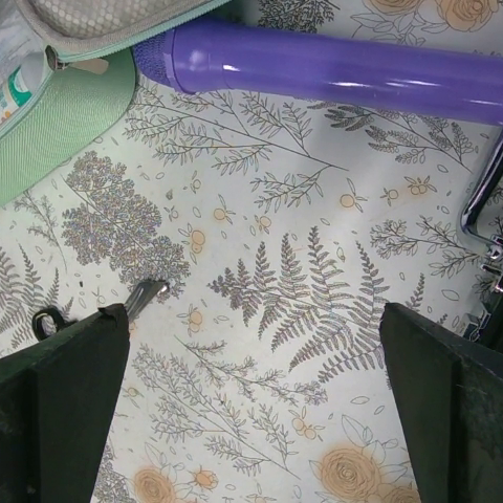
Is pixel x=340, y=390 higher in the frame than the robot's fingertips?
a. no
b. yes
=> a
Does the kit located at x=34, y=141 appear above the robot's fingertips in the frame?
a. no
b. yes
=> b
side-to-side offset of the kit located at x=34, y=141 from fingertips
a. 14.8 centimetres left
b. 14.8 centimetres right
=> a
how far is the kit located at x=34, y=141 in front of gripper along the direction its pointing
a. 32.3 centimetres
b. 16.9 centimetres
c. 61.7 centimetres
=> b
